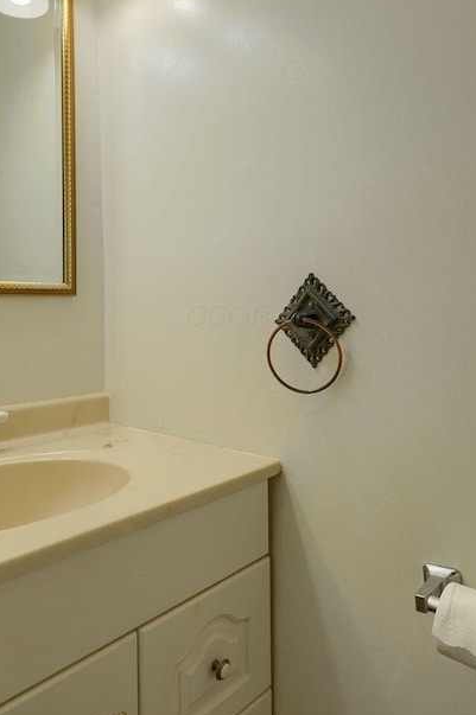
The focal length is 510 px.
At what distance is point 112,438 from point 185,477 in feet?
1.17

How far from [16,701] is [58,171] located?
3.46 ft

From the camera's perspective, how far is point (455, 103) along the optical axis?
732 millimetres

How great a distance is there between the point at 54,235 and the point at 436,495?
3.34 ft

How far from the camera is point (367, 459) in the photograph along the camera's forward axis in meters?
0.88

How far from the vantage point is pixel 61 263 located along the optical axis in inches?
49.4

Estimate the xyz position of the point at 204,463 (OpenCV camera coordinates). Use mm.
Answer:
(-62, 200, 1005)

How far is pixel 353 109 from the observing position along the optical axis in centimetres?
84

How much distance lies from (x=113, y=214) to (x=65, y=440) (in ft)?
1.88

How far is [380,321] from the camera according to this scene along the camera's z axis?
85 cm

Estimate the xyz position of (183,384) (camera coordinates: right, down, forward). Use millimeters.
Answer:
(-121, 57, 1159)

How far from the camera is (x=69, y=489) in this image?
109 centimetres

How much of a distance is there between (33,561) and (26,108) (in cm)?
101

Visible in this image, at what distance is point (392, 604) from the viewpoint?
0.88 metres

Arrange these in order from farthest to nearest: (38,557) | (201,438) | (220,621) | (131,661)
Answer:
(201,438) → (220,621) → (131,661) → (38,557)

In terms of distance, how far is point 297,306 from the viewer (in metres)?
0.93

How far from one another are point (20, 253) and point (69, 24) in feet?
1.94

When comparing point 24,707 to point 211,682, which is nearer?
point 24,707

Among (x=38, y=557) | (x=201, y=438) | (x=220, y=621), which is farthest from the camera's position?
(x=201, y=438)

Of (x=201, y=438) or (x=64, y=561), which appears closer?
(x=64, y=561)

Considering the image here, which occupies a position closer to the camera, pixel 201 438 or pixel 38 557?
pixel 38 557

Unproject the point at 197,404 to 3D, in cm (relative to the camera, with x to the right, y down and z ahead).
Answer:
(-9, 10, 113)

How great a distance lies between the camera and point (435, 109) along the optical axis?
0.75m
